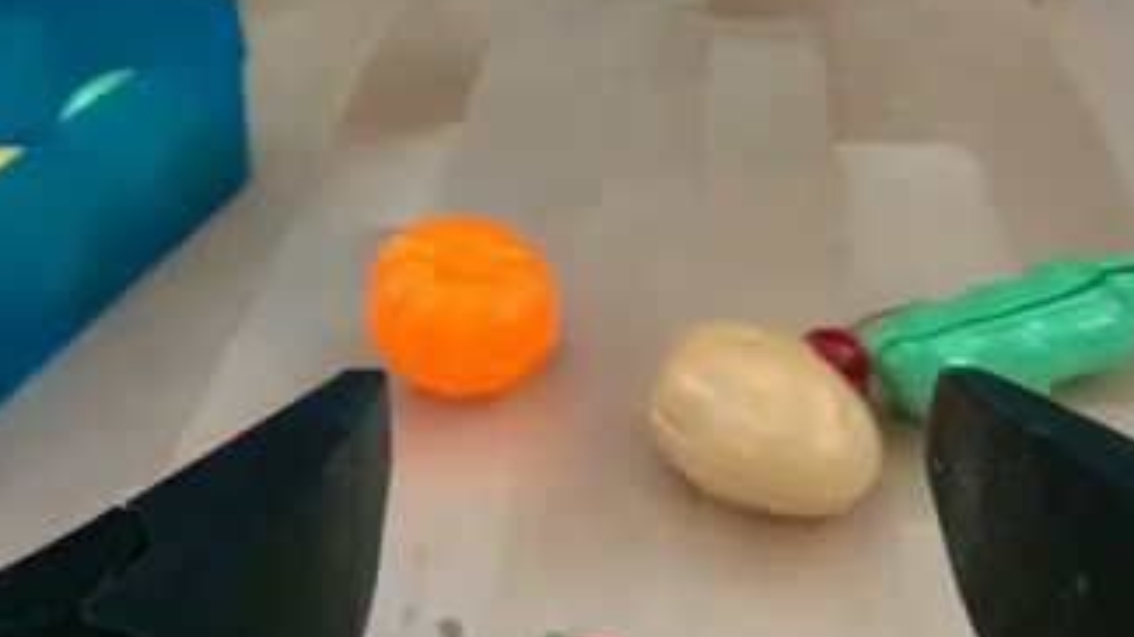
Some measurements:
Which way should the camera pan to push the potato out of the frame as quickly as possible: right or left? Left.
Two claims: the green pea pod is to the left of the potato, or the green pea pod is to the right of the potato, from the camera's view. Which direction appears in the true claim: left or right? Right.
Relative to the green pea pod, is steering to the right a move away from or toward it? Toward.
